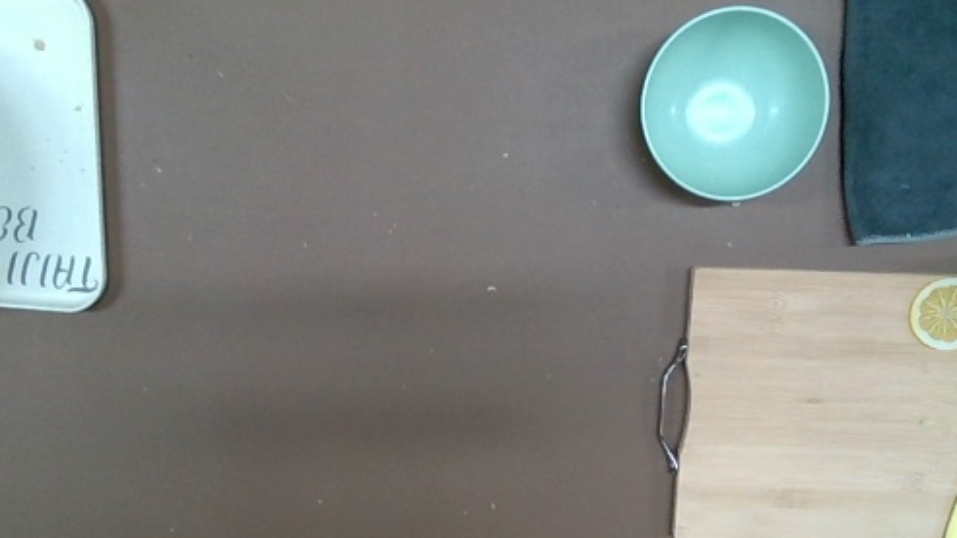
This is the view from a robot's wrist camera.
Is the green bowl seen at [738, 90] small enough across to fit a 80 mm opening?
No
